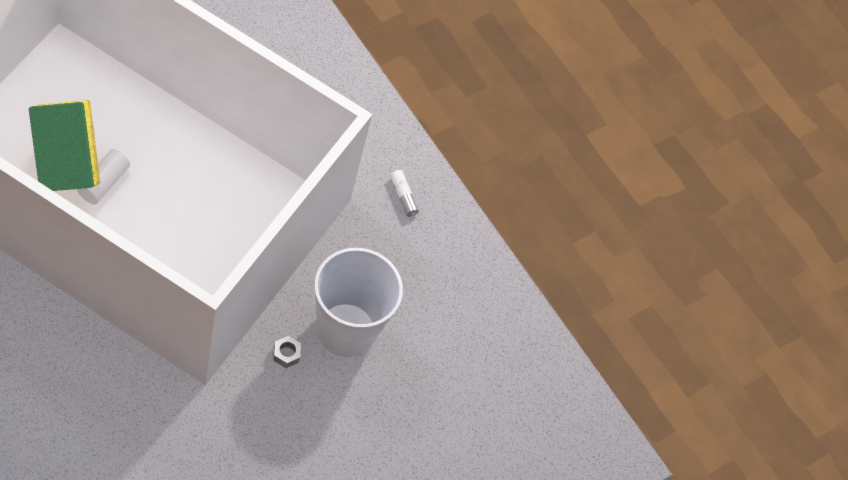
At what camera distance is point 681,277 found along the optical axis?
2.906 m

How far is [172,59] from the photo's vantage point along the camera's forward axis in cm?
178.3

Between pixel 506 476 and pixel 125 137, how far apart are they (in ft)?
1.735

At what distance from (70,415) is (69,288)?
129 mm

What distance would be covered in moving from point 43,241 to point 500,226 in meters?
1.340

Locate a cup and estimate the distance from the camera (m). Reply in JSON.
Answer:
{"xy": [355, 299], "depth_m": 1.747}

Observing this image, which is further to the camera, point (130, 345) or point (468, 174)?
point (468, 174)

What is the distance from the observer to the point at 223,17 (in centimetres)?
190.1

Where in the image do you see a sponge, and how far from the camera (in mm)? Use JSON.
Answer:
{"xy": [64, 145], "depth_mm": 1712}

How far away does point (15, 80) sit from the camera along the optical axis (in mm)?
1818

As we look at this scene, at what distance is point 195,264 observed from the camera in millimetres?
1751

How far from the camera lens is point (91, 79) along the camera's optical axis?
1833mm

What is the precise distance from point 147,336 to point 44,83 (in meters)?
0.321

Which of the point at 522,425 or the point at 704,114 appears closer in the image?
the point at 522,425

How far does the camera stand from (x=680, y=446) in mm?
2758

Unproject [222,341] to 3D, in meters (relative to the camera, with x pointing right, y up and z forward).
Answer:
(-0.191, -0.096, 1.648)

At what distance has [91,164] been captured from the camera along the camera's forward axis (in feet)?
5.634

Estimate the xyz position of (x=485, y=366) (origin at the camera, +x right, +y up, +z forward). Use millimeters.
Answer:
(62, -128, 1753)

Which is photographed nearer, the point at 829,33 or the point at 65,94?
the point at 65,94
